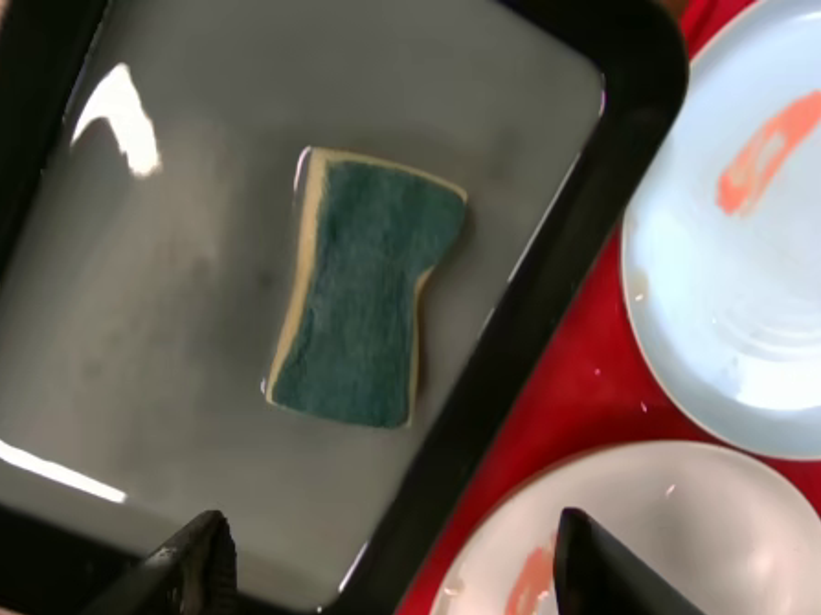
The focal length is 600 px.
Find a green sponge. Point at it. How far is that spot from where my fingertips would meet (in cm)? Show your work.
Where the fingertips would meet: at (390, 542), depth ~ 9.5 cm
Green sponge: at (381, 212), depth ~ 19.3 cm
Ahead = object depth - fingertip depth = 19.3 - 9.5 = 9.8 cm
Right of the fingertips ~ -0.4 cm
Down from the fingertips ~ -7.2 cm
Straight-line distance = sqrt(ahead**2 + right**2 + down**2) = sqrt(9.8**2 + (-0.4)**2 + (-7.2)**2) = 12.2 cm
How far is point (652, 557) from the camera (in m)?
0.263
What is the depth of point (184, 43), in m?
0.202
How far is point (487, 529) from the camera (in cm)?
24.7
